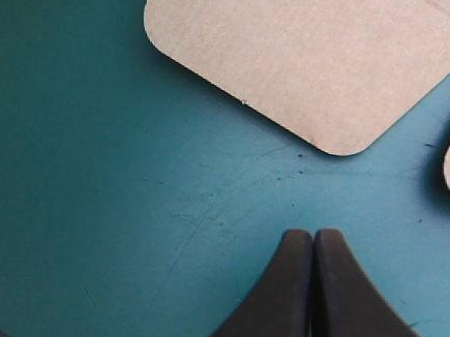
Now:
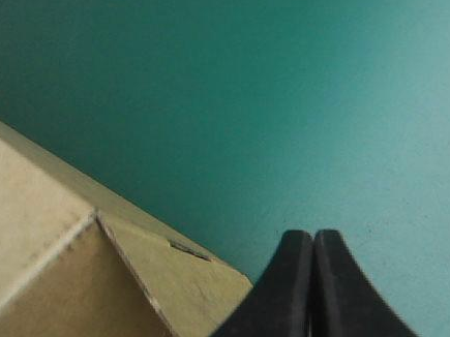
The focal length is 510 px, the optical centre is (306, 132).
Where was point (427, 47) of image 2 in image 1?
out of view
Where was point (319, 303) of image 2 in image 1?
on the gripper
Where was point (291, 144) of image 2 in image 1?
out of view
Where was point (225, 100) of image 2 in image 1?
out of view
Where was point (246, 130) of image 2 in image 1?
out of view
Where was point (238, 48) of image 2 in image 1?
out of view
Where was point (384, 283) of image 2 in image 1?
out of view
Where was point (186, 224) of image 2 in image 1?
out of view
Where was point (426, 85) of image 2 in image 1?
out of view
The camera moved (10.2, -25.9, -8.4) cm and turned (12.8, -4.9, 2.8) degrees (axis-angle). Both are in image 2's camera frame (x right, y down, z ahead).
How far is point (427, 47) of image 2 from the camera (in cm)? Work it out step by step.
In image 1: out of view, so can't triangulate
Depth by eye ≈ 50.6 cm
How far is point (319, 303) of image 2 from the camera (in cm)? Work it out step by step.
In image 1: it moves with the camera, so can't triangulate
Depth by eye ≈ 9.6 cm
